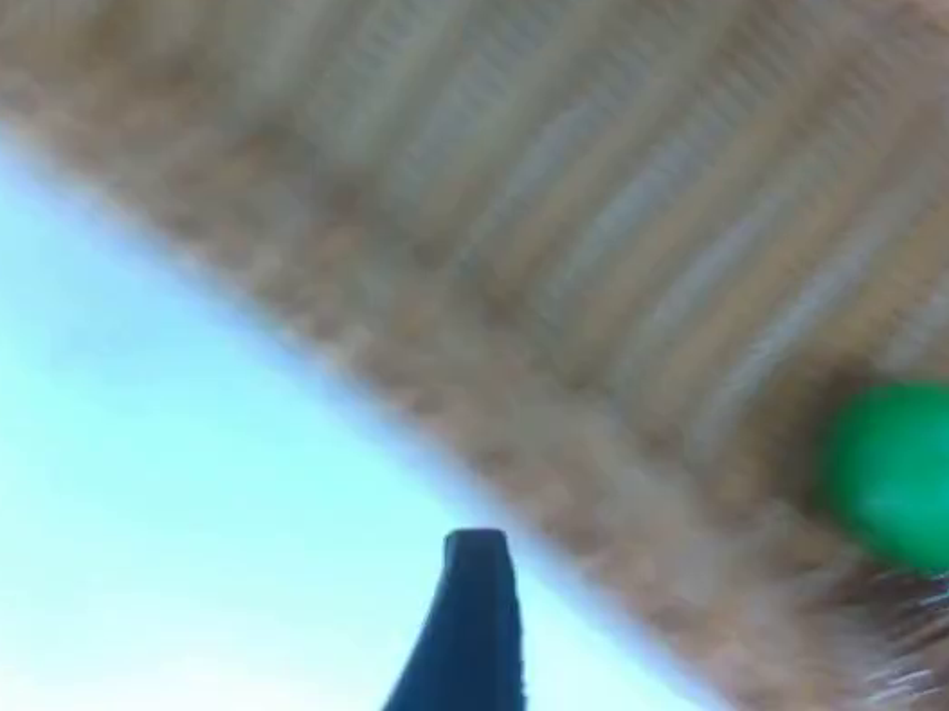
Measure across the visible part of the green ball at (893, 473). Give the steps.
Real span ≈ 4.2 cm
Edges: (893, 384), (893, 562)
Span in pixels = 562 - 384 = 178 px
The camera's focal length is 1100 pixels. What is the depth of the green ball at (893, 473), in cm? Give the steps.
Distance = focal length * real span / span in pixels = 1100 * 4.2 / 178 = 26.0 cm
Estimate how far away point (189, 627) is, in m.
0.28
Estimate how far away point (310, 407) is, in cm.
28.4
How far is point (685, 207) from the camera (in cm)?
27.7
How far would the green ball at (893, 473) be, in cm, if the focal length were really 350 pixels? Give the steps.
Distance = focal length * real span / span in pixels = 350 * 4.2 / 178 = 8.3 cm
